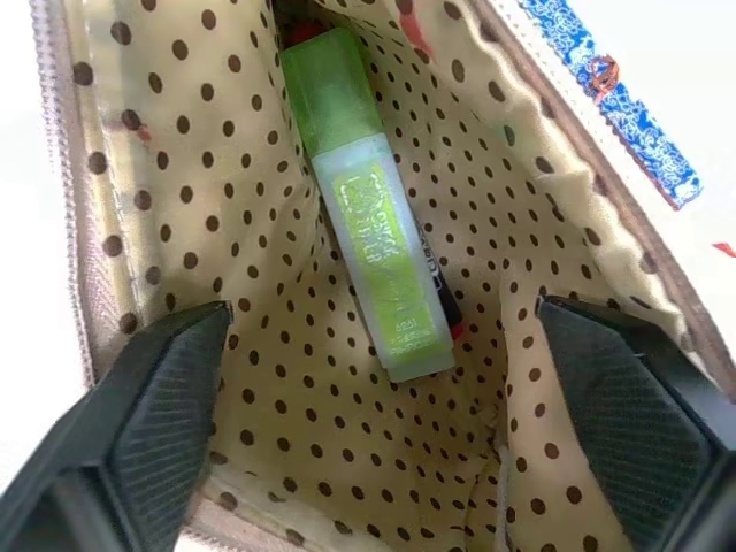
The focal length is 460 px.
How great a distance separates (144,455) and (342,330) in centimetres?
9.5

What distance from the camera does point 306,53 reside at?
0.152 meters

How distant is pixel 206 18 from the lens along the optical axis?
0.289 ft

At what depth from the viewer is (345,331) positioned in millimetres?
155

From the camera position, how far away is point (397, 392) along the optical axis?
160 millimetres

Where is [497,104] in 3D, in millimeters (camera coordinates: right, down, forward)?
(22, -28, 74)

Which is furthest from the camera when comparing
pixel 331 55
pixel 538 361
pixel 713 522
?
pixel 331 55

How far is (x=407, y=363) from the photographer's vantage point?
0.522 ft

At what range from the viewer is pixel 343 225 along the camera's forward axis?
0.163m

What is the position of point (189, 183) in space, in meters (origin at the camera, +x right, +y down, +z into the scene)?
(-0.035, -0.019, 0.092)

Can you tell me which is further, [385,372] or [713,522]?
[385,372]

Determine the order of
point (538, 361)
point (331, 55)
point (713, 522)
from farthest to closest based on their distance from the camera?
point (331, 55) > point (538, 361) > point (713, 522)

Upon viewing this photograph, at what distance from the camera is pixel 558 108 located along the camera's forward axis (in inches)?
2.69

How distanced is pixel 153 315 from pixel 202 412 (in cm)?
2.0

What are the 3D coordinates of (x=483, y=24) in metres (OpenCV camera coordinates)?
(0.018, -0.038, 0.068)

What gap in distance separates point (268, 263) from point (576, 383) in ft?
0.270

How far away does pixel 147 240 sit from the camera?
3.19 inches

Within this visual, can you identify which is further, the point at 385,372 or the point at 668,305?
the point at 385,372

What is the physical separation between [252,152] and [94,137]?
4.3cm

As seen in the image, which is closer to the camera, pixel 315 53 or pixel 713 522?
pixel 713 522

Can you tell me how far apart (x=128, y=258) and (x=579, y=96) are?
3.03 inches

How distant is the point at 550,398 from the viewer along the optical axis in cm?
10.4

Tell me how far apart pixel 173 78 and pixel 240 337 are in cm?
6.0
